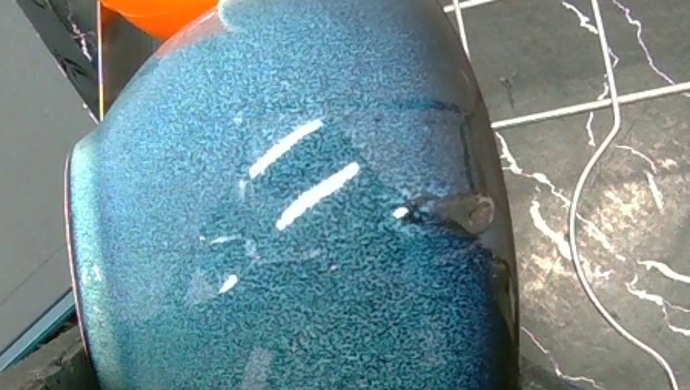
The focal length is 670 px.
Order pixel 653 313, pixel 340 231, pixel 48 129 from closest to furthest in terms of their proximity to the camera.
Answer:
pixel 340 231 → pixel 653 313 → pixel 48 129

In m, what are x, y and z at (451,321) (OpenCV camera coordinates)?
(0.015, 0.018, 0.096)

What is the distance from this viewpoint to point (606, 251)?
0.228m

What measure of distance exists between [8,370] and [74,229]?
0.025 m

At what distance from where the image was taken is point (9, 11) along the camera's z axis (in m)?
0.273

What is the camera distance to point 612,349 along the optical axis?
21.9cm

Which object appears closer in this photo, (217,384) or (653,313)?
(217,384)

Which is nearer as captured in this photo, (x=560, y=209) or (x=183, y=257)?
(x=183, y=257)

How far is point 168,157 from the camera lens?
4.07 inches

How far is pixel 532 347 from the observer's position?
0.226 m

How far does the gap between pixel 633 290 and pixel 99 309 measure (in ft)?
0.587

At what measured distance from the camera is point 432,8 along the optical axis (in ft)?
0.369

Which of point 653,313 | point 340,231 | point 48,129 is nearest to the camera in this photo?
point 340,231

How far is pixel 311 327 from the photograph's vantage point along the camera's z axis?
9.6cm

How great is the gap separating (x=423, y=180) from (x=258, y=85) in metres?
0.029

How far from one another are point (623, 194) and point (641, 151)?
0.016 metres

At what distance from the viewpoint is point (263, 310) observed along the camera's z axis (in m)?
0.097

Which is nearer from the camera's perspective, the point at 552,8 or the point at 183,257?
the point at 183,257

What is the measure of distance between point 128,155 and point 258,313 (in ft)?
0.111

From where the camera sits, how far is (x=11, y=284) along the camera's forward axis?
0.242m

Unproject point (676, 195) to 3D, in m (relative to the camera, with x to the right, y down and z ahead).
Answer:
(0.109, 0.001, 0.226)

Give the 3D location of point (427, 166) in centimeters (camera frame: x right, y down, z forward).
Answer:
(1.2, -0.4, 9.6)
